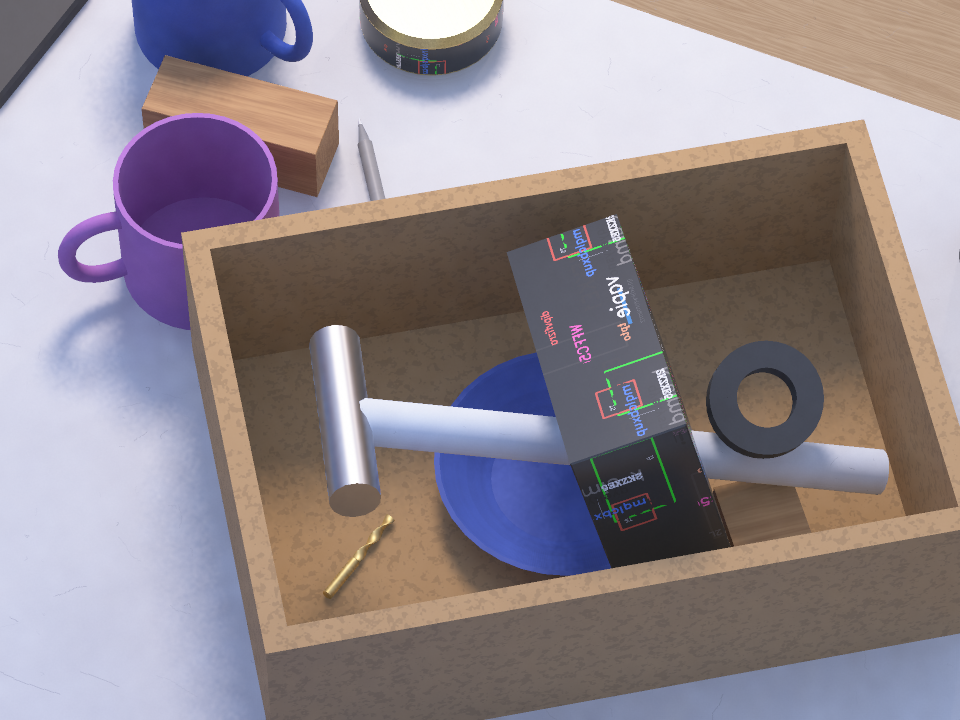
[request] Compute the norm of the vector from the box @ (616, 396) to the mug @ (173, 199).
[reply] The distance separating the box @ (616, 396) and the mug @ (173, 199) is roughly 0.36 metres.
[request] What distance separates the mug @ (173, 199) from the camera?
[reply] Along the camera's viewing axis, the mug @ (173, 199) is 2.33 metres out.
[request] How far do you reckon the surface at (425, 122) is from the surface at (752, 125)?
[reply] The vector from the surface at (425, 122) to the surface at (752, 125) has a length of 0.19 metres.
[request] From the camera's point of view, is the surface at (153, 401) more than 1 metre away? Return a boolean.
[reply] True
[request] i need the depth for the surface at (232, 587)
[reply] The scene depth at the surface at (232, 587) is 2.21 metres.
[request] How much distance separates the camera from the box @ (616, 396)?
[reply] From the viewpoint of this photo, the box @ (616, 396) is 2.09 metres away.
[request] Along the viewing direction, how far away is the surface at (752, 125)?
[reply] The surface at (752, 125) has a depth from the camera of 2.37 metres.
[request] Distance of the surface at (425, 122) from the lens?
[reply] The distance from the camera to the surface at (425, 122) comes out to 2.37 metres.
